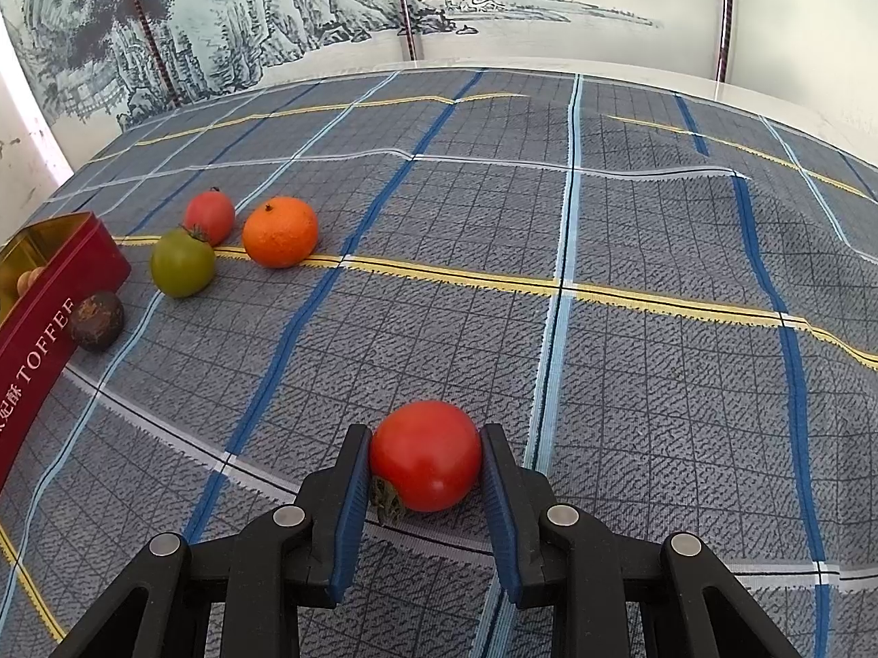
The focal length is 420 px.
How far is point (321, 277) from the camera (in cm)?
19.4
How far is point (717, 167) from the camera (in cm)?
18.8
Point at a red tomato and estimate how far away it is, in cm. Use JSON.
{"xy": [426, 448], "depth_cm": 10.3}
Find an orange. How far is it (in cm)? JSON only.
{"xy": [279, 236], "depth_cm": 18.7}
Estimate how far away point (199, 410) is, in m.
0.153
